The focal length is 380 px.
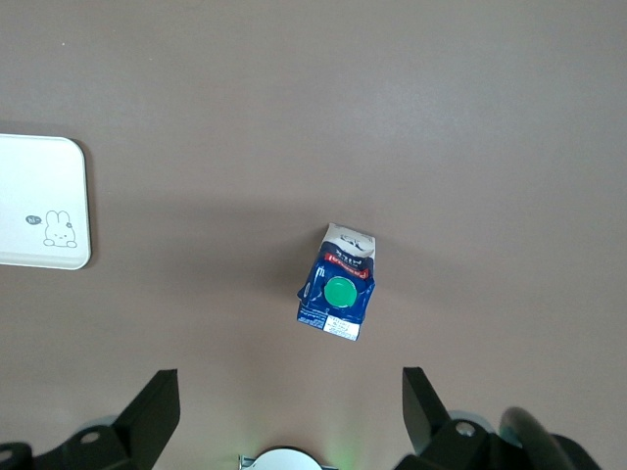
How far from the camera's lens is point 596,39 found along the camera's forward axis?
51.1cm

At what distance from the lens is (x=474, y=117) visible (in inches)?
21.50

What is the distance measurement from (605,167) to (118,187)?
749 mm

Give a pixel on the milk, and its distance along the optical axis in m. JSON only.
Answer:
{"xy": [337, 285], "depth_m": 0.406}

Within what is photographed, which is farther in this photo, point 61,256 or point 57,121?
point 61,256

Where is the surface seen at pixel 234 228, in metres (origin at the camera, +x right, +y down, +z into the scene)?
(-0.131, -0.013, 0.615)

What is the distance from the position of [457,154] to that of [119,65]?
53.0 cm

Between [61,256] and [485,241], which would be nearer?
[485,241]

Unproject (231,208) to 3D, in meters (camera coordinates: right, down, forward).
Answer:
(-0.135, -0.046, 0.607)

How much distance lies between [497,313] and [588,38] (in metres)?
0.412

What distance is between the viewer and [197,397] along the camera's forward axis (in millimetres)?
691

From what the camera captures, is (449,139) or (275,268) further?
(275,268)

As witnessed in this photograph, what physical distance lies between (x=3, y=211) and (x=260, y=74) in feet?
1.630

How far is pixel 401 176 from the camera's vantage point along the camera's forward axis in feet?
1.881

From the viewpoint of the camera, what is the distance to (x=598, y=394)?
620 millimetres

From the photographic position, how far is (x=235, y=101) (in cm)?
57.1

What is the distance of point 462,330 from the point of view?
2.023 feet

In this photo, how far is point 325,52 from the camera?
54.5 cm
